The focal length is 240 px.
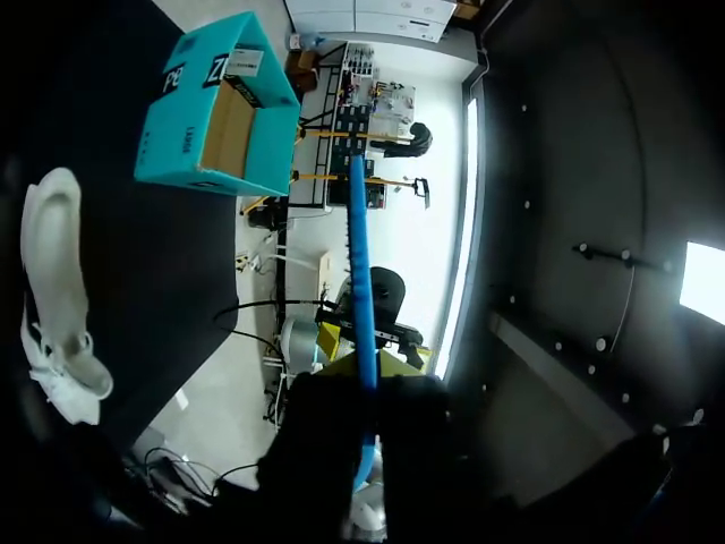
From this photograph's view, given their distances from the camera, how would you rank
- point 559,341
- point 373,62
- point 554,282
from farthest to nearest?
point 373,62
point 554,282
point 559,341

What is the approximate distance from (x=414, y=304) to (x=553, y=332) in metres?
1.983

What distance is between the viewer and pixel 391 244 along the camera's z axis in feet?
10.274

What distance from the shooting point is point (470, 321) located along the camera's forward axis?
127.47 inches

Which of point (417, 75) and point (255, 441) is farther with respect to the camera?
point (417, 75)

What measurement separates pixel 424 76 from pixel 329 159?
7.231 feet

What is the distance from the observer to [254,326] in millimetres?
2442

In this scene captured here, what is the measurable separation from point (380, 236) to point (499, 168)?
6.596 ft

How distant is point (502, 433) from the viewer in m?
2.478

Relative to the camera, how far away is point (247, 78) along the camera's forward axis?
37.2 cm

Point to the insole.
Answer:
[54,255]

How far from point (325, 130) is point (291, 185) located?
2.773 ft

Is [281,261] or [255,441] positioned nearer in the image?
[255,441]

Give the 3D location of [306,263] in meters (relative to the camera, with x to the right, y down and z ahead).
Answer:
(-0.763, -0.034, 2.891)

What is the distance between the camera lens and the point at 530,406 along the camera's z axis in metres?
2.152

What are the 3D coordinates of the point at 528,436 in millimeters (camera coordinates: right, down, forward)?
(2097, 2232, 1970)

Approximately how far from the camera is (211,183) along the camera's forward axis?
12.80 inches

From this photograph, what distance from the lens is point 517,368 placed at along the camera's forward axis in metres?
2.613
